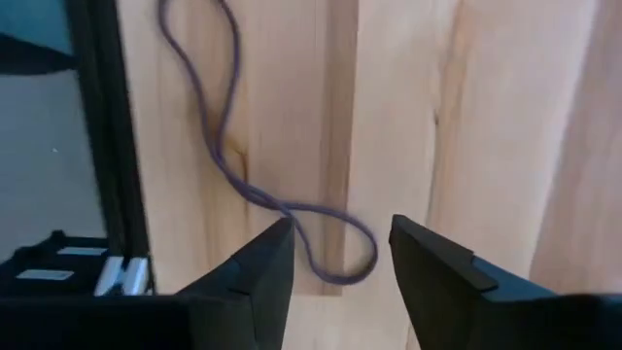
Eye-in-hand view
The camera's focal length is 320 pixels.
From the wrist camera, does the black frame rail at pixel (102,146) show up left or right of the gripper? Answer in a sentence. With the gripper as reference, the black frame rail at pixel (102,146) sits to the left.
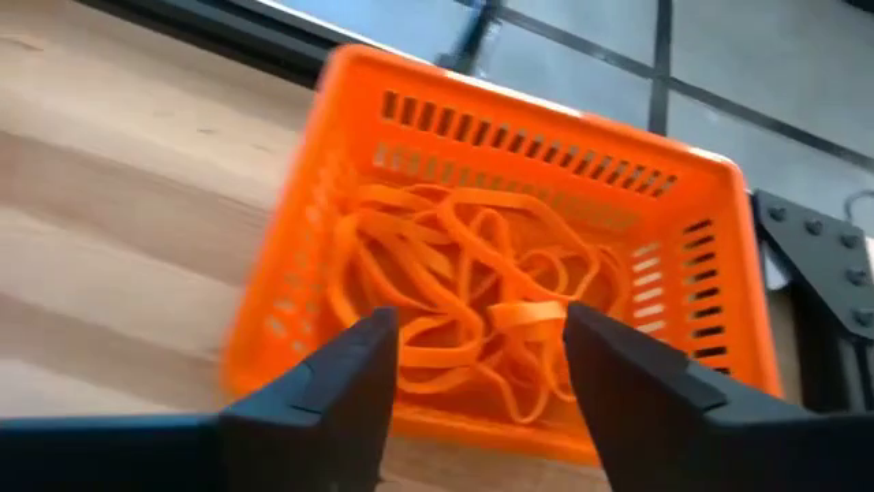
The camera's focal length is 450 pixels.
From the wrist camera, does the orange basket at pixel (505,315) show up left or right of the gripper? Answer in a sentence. With the gripper as reference, the orange basket at pixel (505,315) sits to the right.
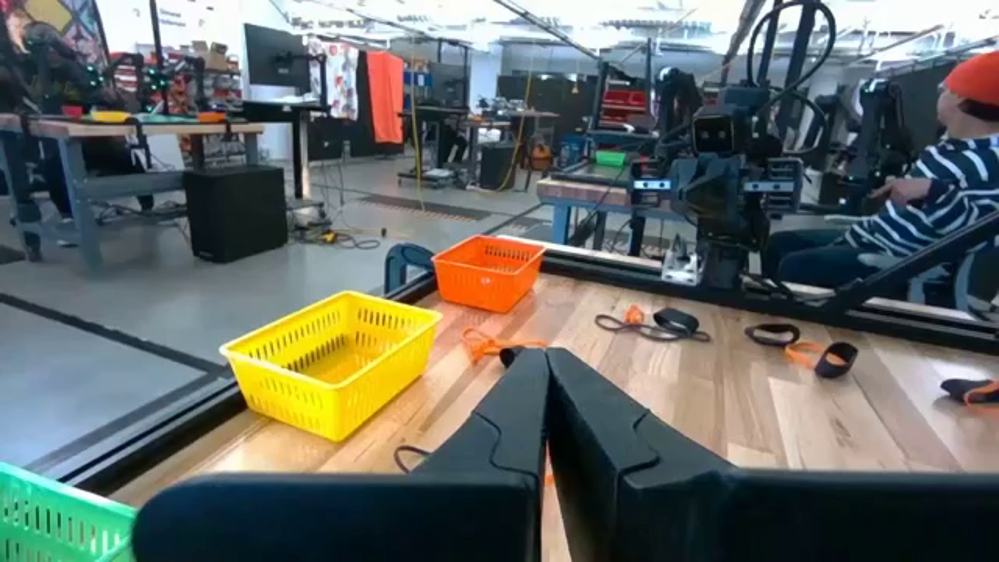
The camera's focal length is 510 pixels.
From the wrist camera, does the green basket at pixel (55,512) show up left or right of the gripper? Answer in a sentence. With the gripper as reference, the green basket at pixel (55,512) sits to the left.
